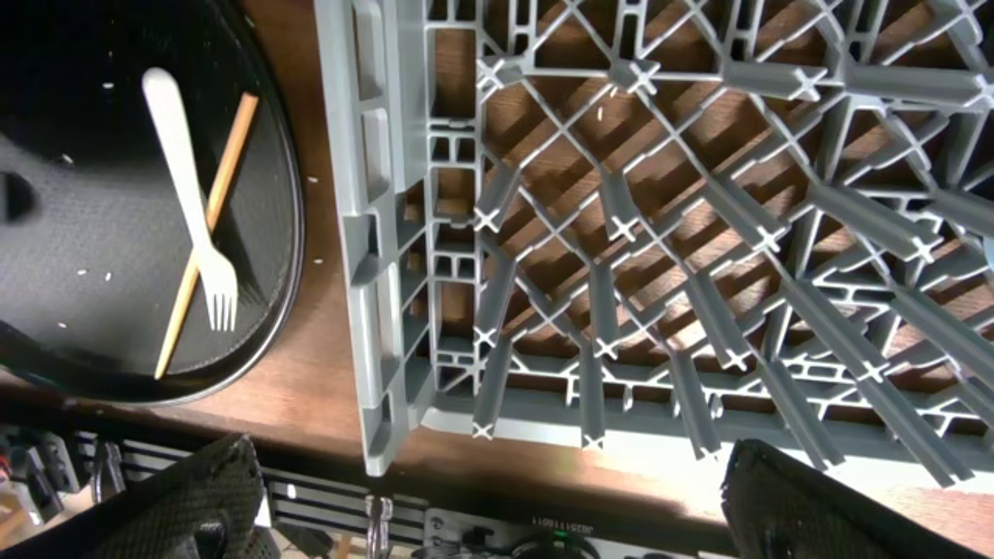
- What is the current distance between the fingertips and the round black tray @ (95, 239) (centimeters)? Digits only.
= 37.4
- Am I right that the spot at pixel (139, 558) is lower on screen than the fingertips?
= yes
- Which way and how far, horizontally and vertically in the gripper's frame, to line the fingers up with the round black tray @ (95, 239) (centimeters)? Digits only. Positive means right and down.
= [-27.4, 4.7]
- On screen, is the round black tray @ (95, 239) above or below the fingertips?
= above
